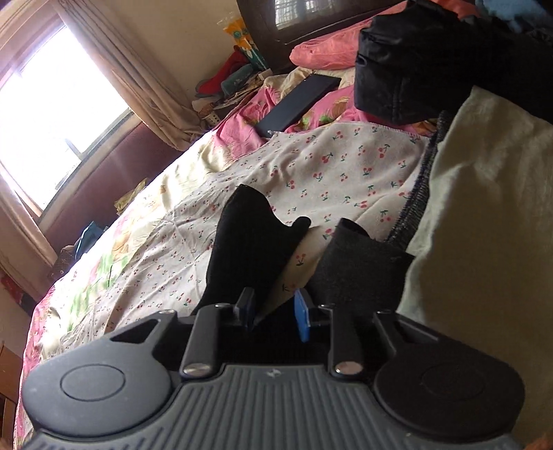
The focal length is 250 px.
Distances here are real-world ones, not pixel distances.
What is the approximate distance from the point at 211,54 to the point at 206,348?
2.186 metres

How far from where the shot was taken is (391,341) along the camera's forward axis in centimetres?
6.3

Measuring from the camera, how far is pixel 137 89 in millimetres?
1526

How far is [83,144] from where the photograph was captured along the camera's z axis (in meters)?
1.736

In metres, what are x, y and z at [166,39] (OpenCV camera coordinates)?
(-0.860, -1.551, 1.514)

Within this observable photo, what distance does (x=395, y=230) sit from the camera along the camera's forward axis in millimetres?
169

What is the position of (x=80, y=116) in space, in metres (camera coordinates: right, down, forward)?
(-1.703, -1.013, 1.626)

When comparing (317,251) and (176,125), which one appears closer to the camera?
(317,251)

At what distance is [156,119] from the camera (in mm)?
1662

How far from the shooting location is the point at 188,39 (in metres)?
1.551

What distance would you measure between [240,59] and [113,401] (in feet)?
5.757

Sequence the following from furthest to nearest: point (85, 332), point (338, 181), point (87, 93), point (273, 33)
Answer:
point (87, 93) → point (273, 33) → point (85, 332) → point (338, 181)

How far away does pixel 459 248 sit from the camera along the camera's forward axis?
0.090m

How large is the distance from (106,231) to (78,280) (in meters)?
0.251

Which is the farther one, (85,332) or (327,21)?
(327,21)

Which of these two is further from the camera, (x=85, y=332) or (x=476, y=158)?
(x=85, y=332)

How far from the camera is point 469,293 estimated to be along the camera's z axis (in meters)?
0.082

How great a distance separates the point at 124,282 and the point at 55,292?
0.901 m

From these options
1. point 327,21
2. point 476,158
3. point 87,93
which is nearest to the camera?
point 476,158

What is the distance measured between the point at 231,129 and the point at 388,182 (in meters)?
0.610

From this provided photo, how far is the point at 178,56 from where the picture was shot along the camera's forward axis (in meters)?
1.623

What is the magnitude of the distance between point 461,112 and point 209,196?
43.2 centimetres

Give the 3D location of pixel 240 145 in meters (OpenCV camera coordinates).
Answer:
(-0.084, -0.221, 0.633)
